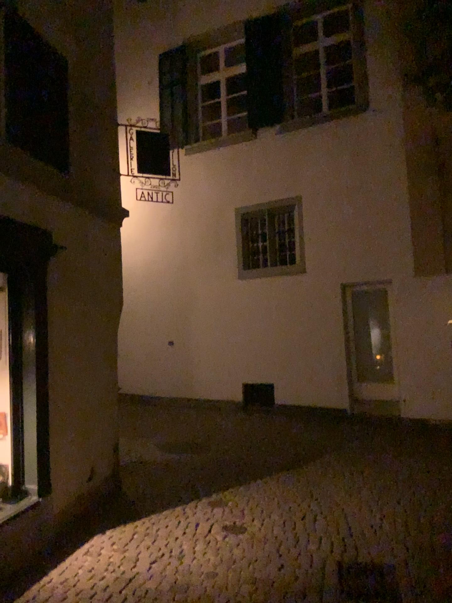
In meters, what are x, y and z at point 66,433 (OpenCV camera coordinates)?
(-1.33, 1.16, 4.19)

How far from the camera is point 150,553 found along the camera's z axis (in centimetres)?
367

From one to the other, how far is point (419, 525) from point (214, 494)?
5.99 ft

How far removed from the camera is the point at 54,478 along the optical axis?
12.9 ft

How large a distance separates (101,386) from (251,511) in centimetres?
183

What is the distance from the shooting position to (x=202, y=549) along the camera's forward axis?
3725 millimetres

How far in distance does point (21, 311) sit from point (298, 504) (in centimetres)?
292

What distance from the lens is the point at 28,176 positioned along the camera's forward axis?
3.83 metres

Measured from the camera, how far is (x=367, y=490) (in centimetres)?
480

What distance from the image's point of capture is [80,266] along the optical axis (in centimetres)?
459

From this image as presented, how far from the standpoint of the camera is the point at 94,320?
4816 millimetres

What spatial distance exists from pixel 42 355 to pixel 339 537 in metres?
2.71

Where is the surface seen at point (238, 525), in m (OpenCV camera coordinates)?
(0.11, 1.90, 4.12)

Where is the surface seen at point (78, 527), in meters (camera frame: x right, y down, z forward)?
(-1.20, 1.90, 4.09)

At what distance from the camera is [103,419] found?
4.92m

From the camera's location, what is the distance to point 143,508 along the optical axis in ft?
14.8
